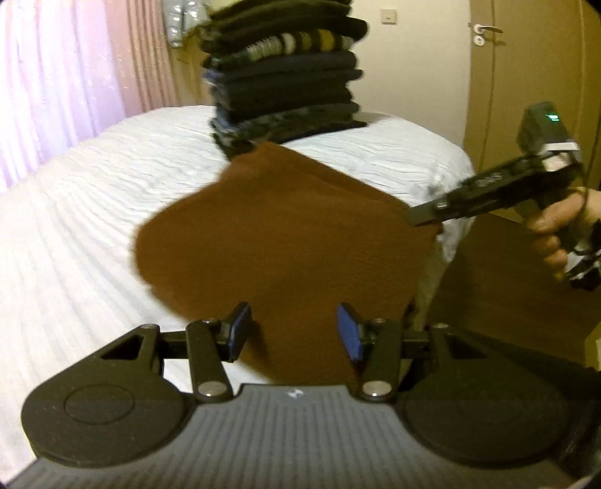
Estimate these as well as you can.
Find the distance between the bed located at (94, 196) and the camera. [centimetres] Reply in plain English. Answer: Relative to the camera, the bed located at (94, 196) sits at a depth of 50.3cm.
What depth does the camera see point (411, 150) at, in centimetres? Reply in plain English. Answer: Looking through the camera, point (411, 150) is about 50.6cm away.
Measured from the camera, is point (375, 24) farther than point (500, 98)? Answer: Yep.
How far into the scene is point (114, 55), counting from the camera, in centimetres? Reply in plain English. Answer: Looking through the camera, point (114, 55) is about 131.4cm away.
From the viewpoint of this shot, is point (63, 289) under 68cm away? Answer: Yep.
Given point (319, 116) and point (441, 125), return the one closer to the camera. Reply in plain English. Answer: In this photo, of point (319, 116) and point (441, 125), the one closer to the camera is point (319, 116).
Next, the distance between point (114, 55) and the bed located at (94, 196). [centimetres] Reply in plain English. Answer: The straight-line distance between point (114, 55) and the bed located at (94, 196) is 167.1cm.
